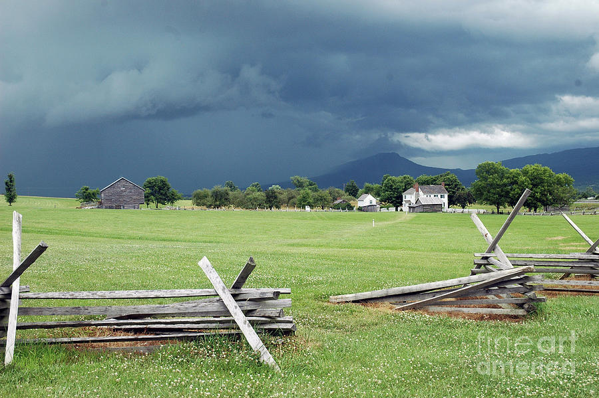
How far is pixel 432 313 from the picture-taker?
11.1 m

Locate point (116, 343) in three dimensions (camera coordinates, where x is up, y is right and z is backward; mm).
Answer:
(-2711, -3414, -7789)

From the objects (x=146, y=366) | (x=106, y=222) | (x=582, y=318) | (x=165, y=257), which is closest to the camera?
(x=146, y=366)

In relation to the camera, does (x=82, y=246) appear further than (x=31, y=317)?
Yes

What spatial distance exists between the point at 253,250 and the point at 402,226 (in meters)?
43.3

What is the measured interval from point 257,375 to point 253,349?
1.98 ft

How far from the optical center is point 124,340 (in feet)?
25.4

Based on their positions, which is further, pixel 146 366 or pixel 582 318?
pixel 582 318

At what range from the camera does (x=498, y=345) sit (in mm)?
8266

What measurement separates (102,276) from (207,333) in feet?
34.3

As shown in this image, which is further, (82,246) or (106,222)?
(106,222)

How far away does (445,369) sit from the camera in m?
6.97

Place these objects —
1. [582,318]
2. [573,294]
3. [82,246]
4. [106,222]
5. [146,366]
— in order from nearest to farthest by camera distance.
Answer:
[146,366], [582,318], [573,294], [82,246], [106,222]

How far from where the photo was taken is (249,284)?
15258 millimetres

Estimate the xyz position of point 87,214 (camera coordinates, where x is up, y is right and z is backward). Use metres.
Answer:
(-2.88, -39.92, -78.50)

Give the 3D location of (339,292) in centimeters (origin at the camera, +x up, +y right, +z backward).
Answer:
(-310, 132, -1387)

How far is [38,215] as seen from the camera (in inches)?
2795

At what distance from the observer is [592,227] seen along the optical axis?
6084 cm

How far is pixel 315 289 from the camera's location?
47.3 ft

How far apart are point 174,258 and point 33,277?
314 inches

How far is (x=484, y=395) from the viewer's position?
241 inches

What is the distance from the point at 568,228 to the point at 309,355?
207ft

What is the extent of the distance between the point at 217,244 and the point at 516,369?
3319cm
